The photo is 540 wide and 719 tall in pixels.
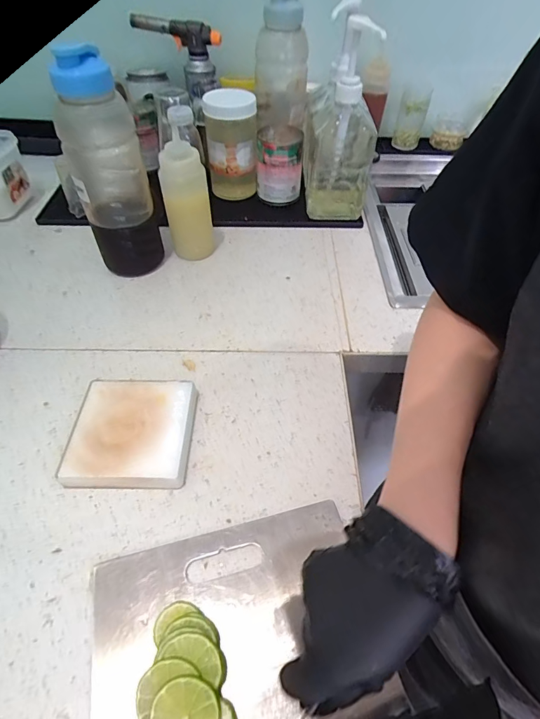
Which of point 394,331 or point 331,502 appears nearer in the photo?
point 331,502

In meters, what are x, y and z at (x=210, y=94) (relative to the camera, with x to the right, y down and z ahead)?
(-0.097, -0.435, 0.644)

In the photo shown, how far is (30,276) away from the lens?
23.90 inches

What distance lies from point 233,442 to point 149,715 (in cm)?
22.9

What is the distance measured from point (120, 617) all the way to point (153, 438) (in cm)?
15.8

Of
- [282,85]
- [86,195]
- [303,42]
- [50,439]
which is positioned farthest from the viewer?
[282,85]

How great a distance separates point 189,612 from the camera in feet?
1.04

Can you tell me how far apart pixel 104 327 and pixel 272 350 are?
0.23 m

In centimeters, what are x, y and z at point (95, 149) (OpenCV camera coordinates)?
(-20.7, -24.9, 46.4)

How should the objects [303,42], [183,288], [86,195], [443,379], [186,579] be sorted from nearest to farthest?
[443,379]
[186,579]
[86,195]
[183,288]
[303,42]

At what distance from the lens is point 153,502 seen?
391mm

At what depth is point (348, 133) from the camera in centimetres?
62.0

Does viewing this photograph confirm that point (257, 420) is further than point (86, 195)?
No

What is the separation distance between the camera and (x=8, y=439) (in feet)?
1.41

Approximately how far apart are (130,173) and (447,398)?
0.47m

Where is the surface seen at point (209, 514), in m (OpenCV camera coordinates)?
(-0.060, 0.152, 0.385)

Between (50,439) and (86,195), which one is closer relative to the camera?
(50,439)

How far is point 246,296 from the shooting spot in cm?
59.2

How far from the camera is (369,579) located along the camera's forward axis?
0.801 ft

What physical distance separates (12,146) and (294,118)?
1.661 feet

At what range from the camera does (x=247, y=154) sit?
0.68 m

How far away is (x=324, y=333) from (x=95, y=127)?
0.39 meters

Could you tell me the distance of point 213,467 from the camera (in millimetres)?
417
